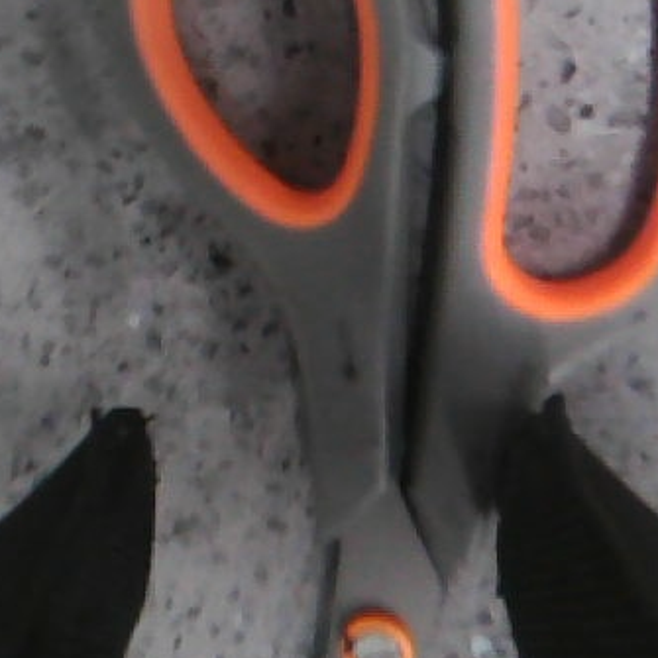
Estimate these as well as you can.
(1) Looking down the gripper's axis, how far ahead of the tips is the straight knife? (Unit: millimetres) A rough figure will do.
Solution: I don't see any straight knife in this image.
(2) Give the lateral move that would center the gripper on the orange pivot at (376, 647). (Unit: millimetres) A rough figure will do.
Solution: 7 mm to the right
